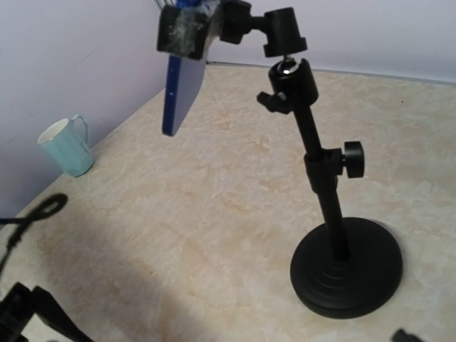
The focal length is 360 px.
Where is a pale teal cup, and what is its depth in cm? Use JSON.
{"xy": [60, 140], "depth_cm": 69.4}
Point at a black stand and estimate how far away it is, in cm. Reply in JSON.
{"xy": [345, 272], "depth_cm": 32.7}
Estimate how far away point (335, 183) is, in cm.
27.2
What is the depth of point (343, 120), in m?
0.525
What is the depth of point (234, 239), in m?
0.444
